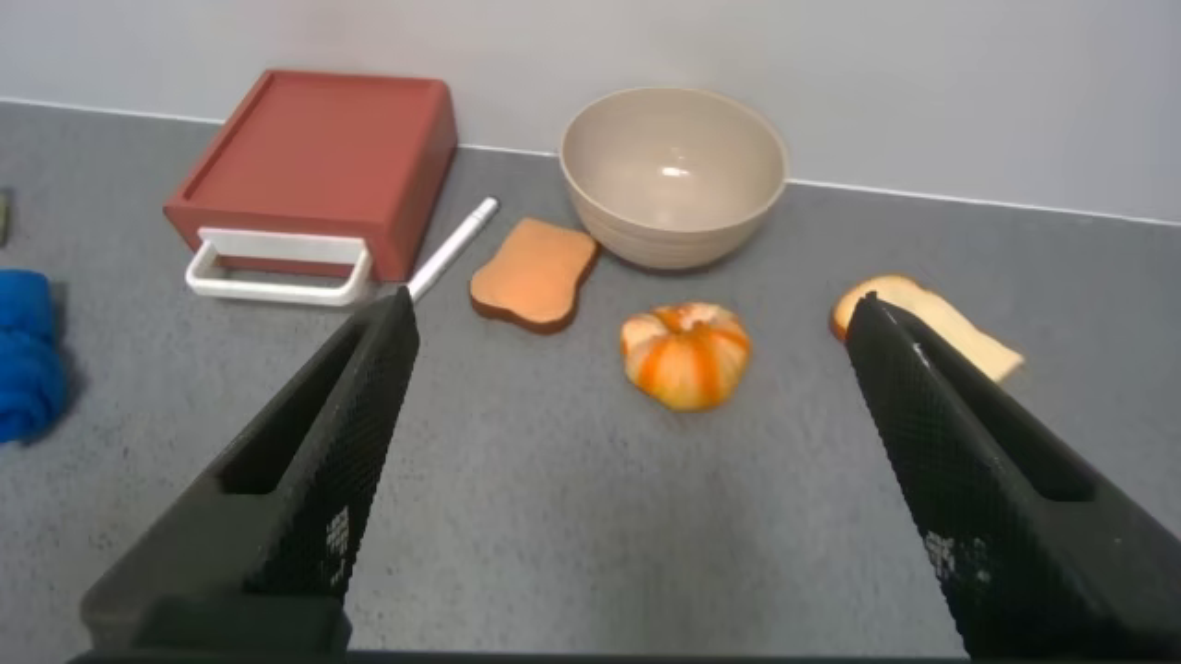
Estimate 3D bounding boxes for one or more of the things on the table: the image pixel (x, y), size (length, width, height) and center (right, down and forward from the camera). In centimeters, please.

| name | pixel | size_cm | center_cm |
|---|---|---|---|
| orange pumpkin | [689, 356] | [10.1, 9.5, 4.6] | [7.4, 1.8, 48.5] |

